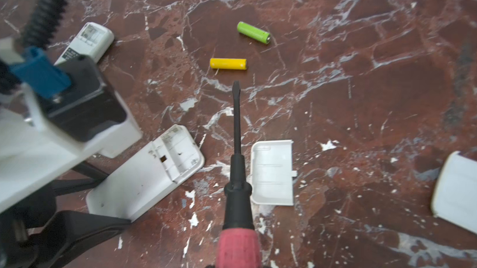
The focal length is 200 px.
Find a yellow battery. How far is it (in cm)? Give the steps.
Location: (224, 64)
Opposite edges: (209, 63), (246, 64)
Size in the image = √((246 - 209)² + (64 - 63)²) = 37 px
Actual size ≈ 4.4 cm
Depth = focal length × actual size / size in the image = 200 × 4.4 / 37 = 23.8 cm
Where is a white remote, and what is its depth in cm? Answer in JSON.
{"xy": [90, 43], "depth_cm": 28.1}
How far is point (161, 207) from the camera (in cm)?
20.4
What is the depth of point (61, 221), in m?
0.134
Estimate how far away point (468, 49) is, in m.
0.175
